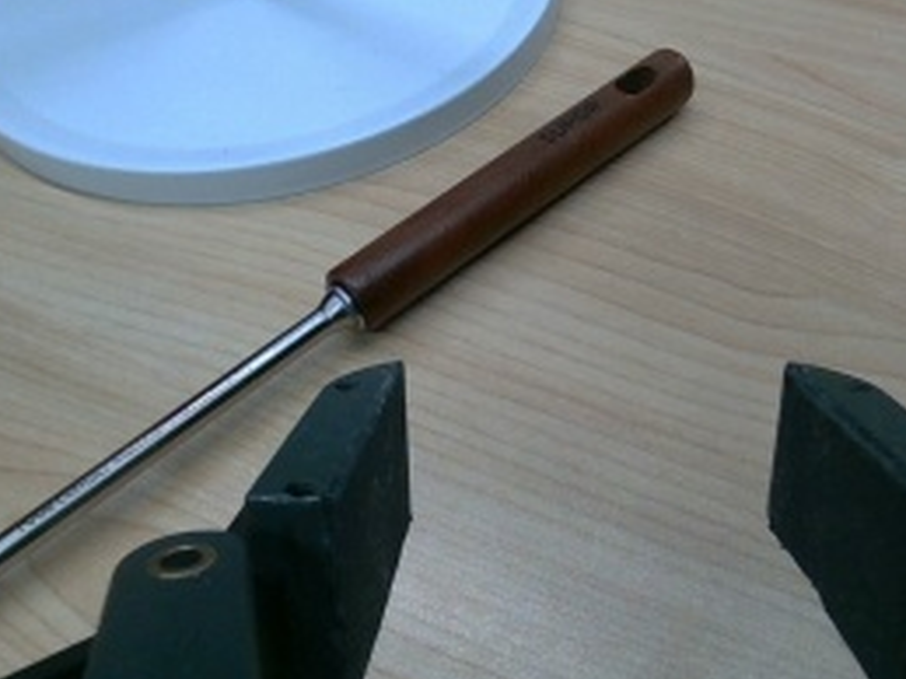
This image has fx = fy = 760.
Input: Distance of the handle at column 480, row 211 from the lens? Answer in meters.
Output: 0.192 m
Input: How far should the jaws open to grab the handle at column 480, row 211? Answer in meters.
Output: 0.016 m
